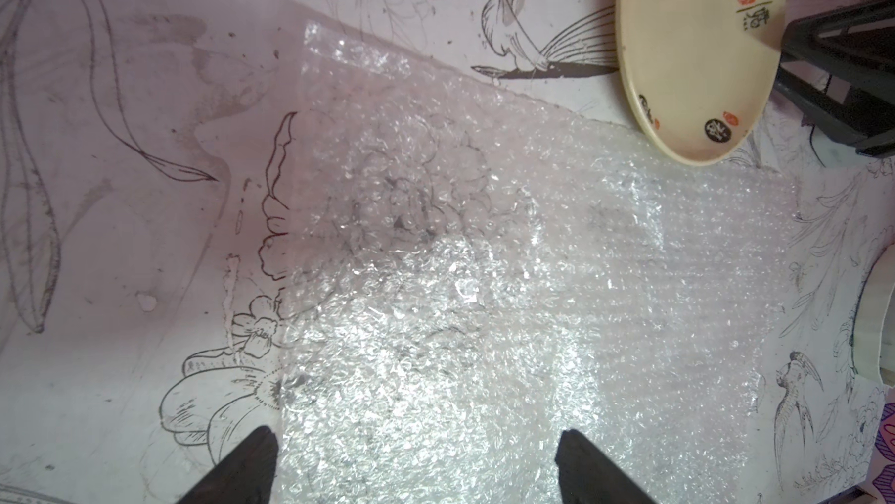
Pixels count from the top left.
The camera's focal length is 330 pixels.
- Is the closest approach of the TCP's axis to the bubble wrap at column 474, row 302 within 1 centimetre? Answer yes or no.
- No.
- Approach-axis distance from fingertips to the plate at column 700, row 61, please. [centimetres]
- 18.6 centimetres.
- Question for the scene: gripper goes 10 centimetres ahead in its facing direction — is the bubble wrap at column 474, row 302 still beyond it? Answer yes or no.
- No.
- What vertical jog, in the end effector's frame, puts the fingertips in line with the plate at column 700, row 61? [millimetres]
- Up 98 millimetres.
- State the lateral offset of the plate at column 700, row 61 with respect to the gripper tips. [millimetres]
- Right 183 millimetres.
